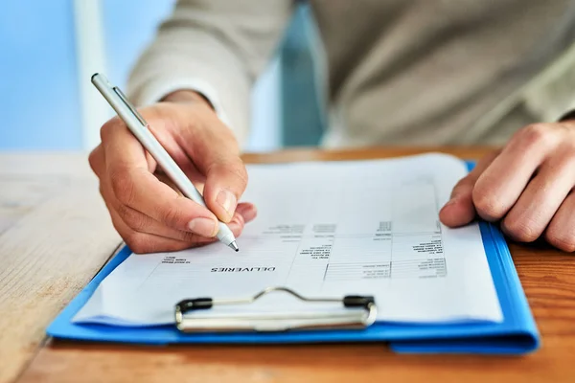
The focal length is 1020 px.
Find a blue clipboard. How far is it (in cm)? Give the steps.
Pixel: (387, 332)
Opposite edges: (50, 328), (529, 317)
Apparent size = √((529 - 50)² + (328 - 317)²) = 479 px
Actual size ≈ 22.6 cm
Distance from the camera = focal length · actual size / apparent size = 1020 · 22.6 / 479 = 48.1 cm
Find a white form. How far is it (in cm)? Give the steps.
Pixel: (325, 249)
Opposite edges: (101, 283), (477, 229)
Apparent size = √((477 - 101)² + (283 - 229)²) = 380 px
Actual size ≈ 21.1 cm
Distance from the camera = focal length · actual size / apparent size = 1020 · 21.1 / 380 = 56.6 cm
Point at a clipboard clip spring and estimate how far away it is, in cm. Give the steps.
Pixel: (276, 322)
Opposite edges: (176, 316), (376, 312)
Apparent size = √((376 - 176)² + (316 - 312)²) = 200 px
Actual size ≈ 9.6 cm
Distance from the camera = focal length · actual size / apparent size = 1020 · 9.6 / 200 = 49.0 cm
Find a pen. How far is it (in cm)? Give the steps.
Pixel: (155, 147)
Opposite edges: (96, 75), (238, 249)
Apparent size = √((238 - 96)² + (249 - 75)²) = 225 px
Actual size ≈ 13.1 cm
Distance from the camera = focal length · actual size / apparent size = 1020 · 13.1 / 225 = 59.4 cm
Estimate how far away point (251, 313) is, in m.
0.494
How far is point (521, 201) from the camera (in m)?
0.573
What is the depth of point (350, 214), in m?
0.632
